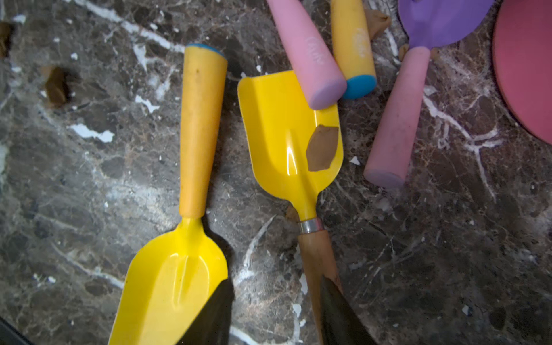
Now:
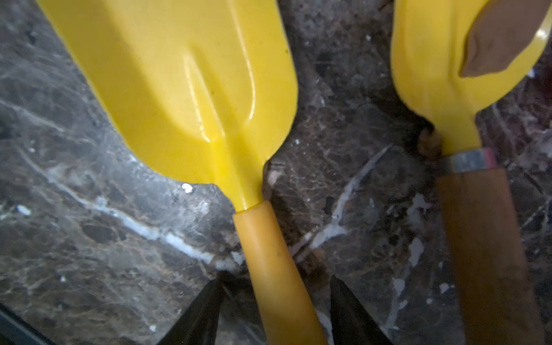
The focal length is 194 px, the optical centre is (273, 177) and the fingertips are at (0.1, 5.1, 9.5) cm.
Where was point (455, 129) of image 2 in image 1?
[301, 207]
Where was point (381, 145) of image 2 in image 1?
[269, 216]
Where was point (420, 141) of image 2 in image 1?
[287, 214]
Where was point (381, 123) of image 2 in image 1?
[266, 203]
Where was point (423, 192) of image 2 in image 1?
[298, 243]
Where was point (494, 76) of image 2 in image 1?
[325, 170]
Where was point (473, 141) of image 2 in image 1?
[310, 214]
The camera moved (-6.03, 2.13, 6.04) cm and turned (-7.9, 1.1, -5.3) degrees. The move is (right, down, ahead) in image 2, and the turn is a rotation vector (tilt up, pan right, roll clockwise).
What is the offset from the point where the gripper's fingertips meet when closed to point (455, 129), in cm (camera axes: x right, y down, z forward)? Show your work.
In image 1: (301, 207)
Lens distortion: small
Without the rotation = (301, 207) rotated by (7.9, -1.1, 5.3) degrees = (295, 182)
Disparity in x = 295 - 455 = -160 px
Pixels from centre = 295 - 273 = 22 px
Depth = (focal length × move right - pixels from centre × move ahead) / disparity = (194 × (-6.03) - 22 × 6.04) / (-160) = (-1169.82 - 132.88) / (-160) = -1302.7 / (-160) = 8.1 cm
Right of the camera = (x - centre x) × depth / focal length = (455 - 273) × 8.1 / 194 = 7.6 cm
Down from the camera = (y - centre y) × depth / focal length = (129 - 177) × 8.1 / 194 = -2.0 cm
From the fingertips = (right, down, depth) - fingertips = (7.6, -2.0, 8.1) - (0.1, 5.1, 9.5) = (7.5, -7.1, -1.4) cm
Is that point where the fingertips would close? no
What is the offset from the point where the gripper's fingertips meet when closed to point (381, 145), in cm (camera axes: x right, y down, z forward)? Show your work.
In image 1: (269, 216)
Lens distortion: small
Without the rotation = (269, 216) rotated by (7.9, -1.1, 5.3) degrees = (263, 188)
Disparity in x = 263 - 381 = -118 px
Pixels from centre = 263 - 273 = -10 px
Depth = (focal length × move right - pixels from centre × move ahead) / disparity = (194 × (-6.03) - (-10) × 6.04) / (-118) = (-1169.82 - (-60.4)) / (-118) = -1109.42 / (-118) = 9.4 cm
Right of the camera = (x - centre x) × depth / focal length = (381 - 273) × 9.4 / 194 = 5.2 cm
Down from the camera = (y - centre y) × depth / focal length = (145 - 177) × 9.4 / 194 = -1.6 cm
From the fingertips = (right, down, depth) - fingertips = (5.2, -1.6, 9.4) - (0.1, 5.1, 9.5) = (5.1, -6.7, -0.1) cm
Is that point where the fingertips would close? no
